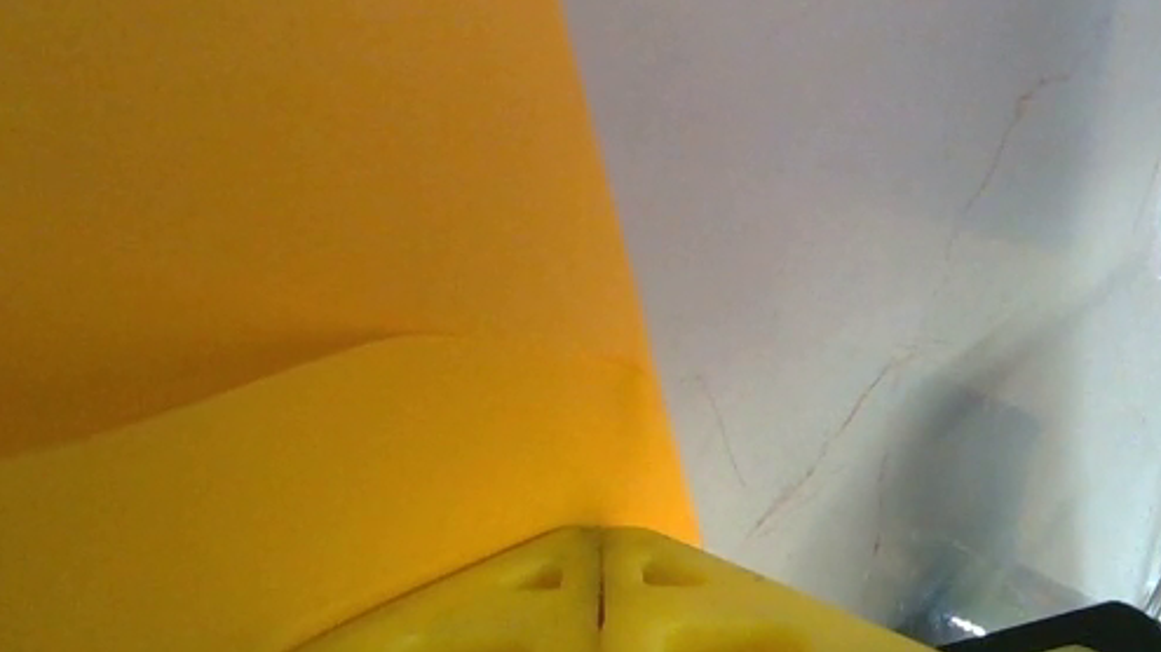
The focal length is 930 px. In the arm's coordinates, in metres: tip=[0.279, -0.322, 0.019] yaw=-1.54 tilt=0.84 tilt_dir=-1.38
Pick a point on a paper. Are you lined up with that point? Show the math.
Paper: pixel (191, 141)
Spot straight below the gripper: (584, 565)
Error right in the image ≈ -0.033 m
Error up in the image ≈ 0.051 m
Image right, in the arm's axes = (cos(yaw), sin(yaw)) = (cos(-1.54), sin(-1.54)) = (0.031, -1.000)
Image up, in the arm's axes = (-sin(yaw), cos(yaw)) = (1.000, 0.031)
Move = error right × image right + error up × image up = -0.033 × (0.031, -1.000) + 0.051 × (1.000, 0.031) = (0.050, 0.035) m
Target = tip + move = (0.279, -0.322) + (0.050, 0.035) = (0.329, -0.287) m
Distance to move = √(0.050² + 0.035²) = 0.061 m
Lined up (within 0.02 m)? 0.061 ≥ 0.02, so no
